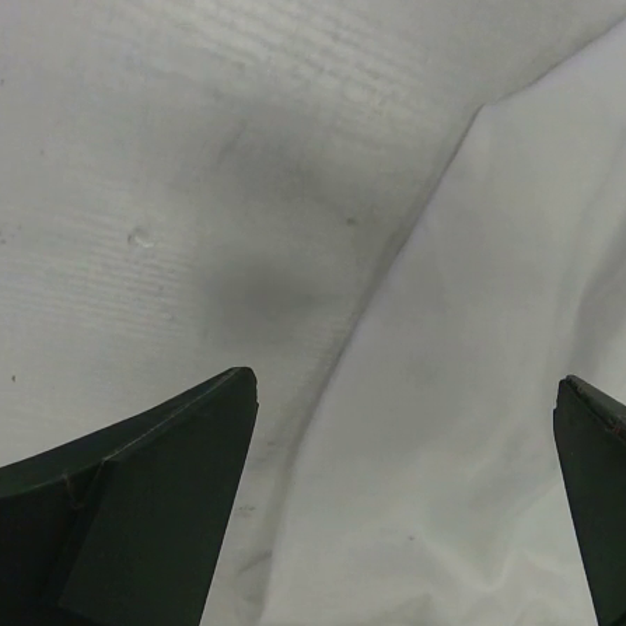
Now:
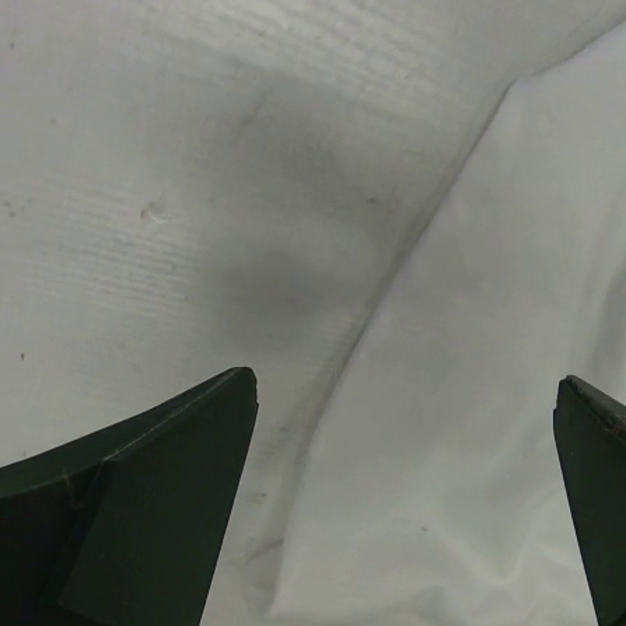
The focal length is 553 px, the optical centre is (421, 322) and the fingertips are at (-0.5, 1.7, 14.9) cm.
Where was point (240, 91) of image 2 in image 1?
[220, 120]
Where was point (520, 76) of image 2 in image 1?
[488, 100]
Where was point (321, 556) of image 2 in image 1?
[310, 567]
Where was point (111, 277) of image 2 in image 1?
[99, 300]
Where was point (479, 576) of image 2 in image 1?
[466, 583]
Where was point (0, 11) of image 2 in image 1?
out of view
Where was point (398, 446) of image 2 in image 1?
[384, 454]
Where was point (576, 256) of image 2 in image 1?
[549, 268]
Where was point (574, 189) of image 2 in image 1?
[545, 204]
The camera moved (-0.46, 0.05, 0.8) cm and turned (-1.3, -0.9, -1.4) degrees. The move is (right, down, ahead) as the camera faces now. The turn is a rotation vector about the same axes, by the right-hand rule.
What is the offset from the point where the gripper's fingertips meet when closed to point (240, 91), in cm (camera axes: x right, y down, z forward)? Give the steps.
Same point in image 1: (220, 120)
Lens distortion: small, but the parallax is too slight for a reliable depth
Depth ≈ 17.1 cm
Right of the camera = (x − centre x) × depth / focal length = (240 − 421) × 17.1 / 553 = -5.6 cm
Down from the camera = (y − centre y) × depth / focal length = (91 − 322) × 17.1 / 553 = -7.1 cm
Offset = (right, down, depth) − fingertips = (-5.6, -7.1, 17.1) − (-0.5, 1.7, 14.9) = (-5.1, -8.8, 2.2) cm
Between the fingers? no
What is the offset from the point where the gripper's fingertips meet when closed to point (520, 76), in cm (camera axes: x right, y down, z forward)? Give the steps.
Same point in image 1: (488, 100)
Lens distortion: small
With the camera's turn undone = (488, 100) rotated by (1.3, 0.9, 1.4) degrees = (503, 87)
Parallax in x = 503 − 520 = -17 px
Pixels from centre = 503 − 421 = 82 px
Depth = (focal length × move right − pixels from centre × move ahead) / parallax = (553 × (-0.46) − 82 × 0.8) / (-17) = (-254.38 − 65.6) / (-17) = -319.98 / (-17) = 18.8 cm
Right of the camera = (x − centre x) × depth / focal length = (520 − 421) × 18.8 / 553 = 3.4 cm
Down from the camera = (y − centre y) × depth / focal length = (76 − 322) × 18.8 / 553 = -8.4 cm
Offset = (right, down, depth) − fingertips = (3.4, -8.4, 18.8) − (-0.5, 1.7, 14.9) = (3.9, -10.1, 3.9) cm
Between the fingers? no
